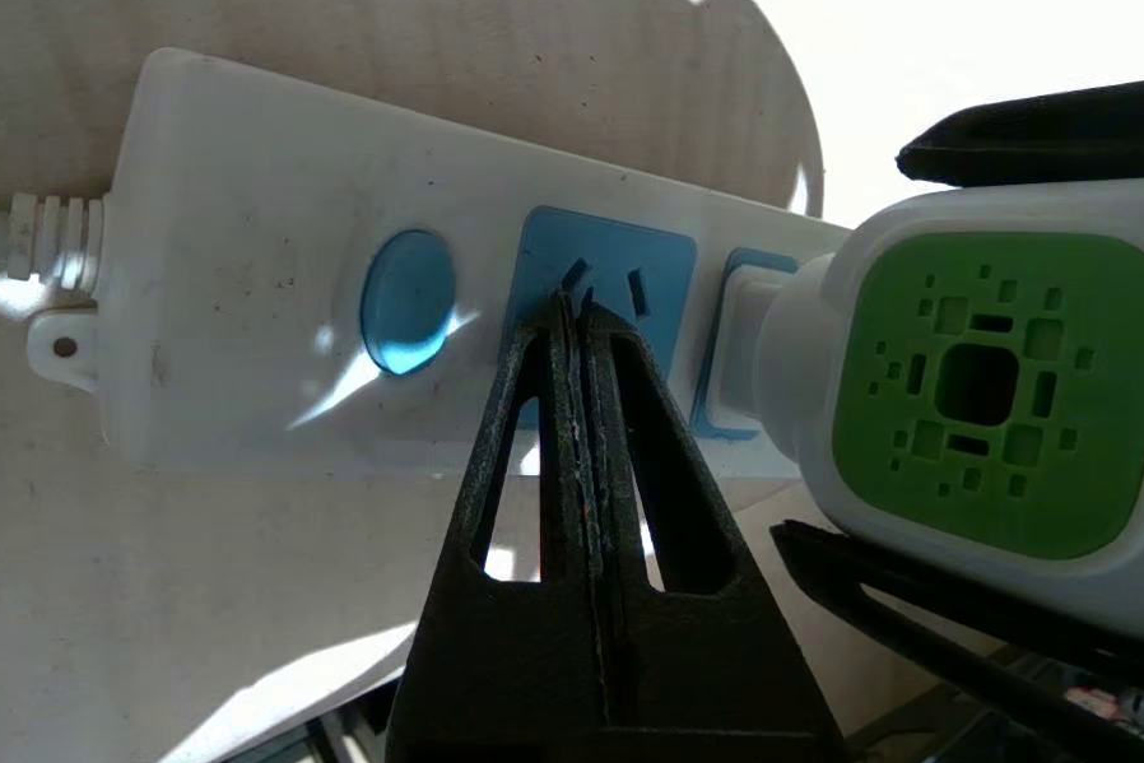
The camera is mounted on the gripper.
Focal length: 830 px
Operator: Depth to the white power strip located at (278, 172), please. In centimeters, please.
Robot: 10.7 centimeters.
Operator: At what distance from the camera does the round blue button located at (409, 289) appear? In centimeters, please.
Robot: 12.4 centimeters.
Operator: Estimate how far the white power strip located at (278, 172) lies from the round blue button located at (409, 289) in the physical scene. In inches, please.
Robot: 1.0 inches.
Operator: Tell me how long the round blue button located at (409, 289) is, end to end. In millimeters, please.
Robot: 22 millimeters.
